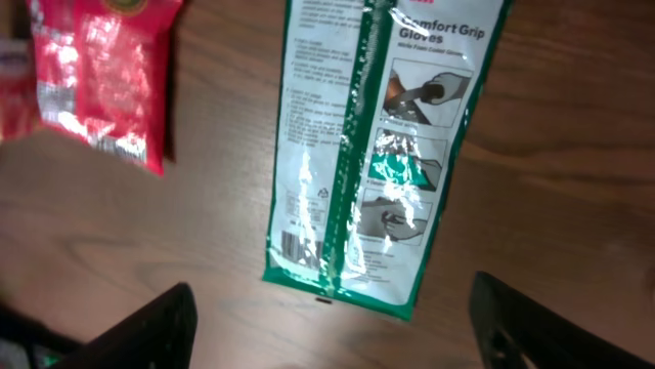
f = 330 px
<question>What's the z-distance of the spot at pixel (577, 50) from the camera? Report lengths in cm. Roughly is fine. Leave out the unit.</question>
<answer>20</answer>
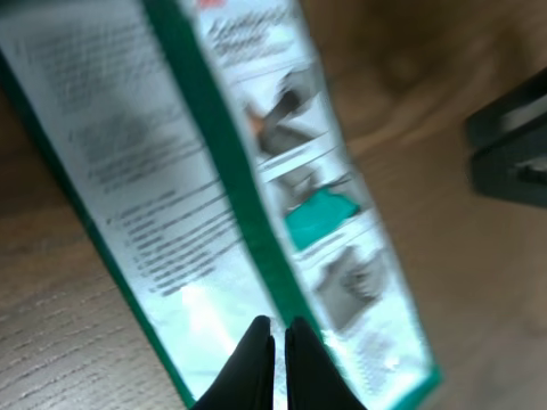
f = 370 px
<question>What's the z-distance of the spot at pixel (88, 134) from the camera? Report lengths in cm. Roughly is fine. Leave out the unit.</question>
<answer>14</answer>
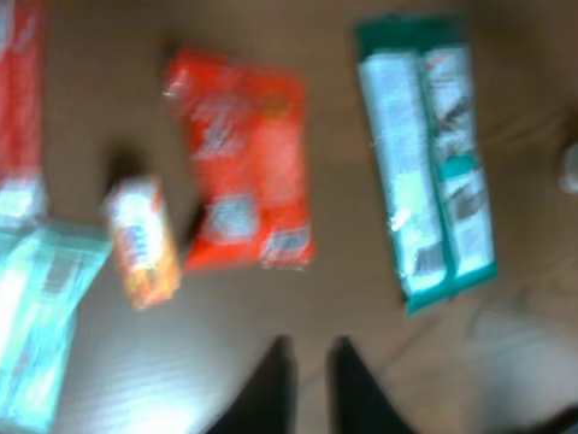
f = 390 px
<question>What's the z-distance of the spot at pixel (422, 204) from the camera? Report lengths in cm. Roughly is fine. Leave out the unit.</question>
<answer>40</answer>
